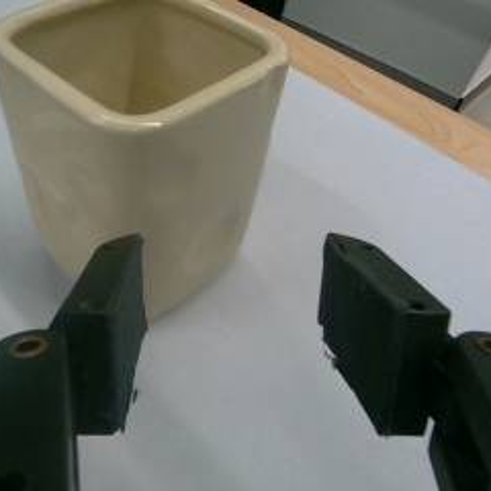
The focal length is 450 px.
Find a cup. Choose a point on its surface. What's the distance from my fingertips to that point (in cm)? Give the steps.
Where the fingertips would meet: pixel (228, 270), depth ≈ 11.2 cm
Cup: pixel (142, 80), depth ≈ 19.5 cm
Forward = object depth - fingertip depth = 19.5 - 11.2 = 8.3 cm
Right of the fingertips ≈ -3.1 cm
Down from the fingertips ≈ -7.8 cm
Total distance = √(forward² + right² + down²) = √(8.3² + (-3.1)² + (-7.8)²) = 11.8 cm
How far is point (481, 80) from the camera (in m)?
1.522
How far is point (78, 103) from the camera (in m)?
0.120
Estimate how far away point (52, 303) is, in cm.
20.1
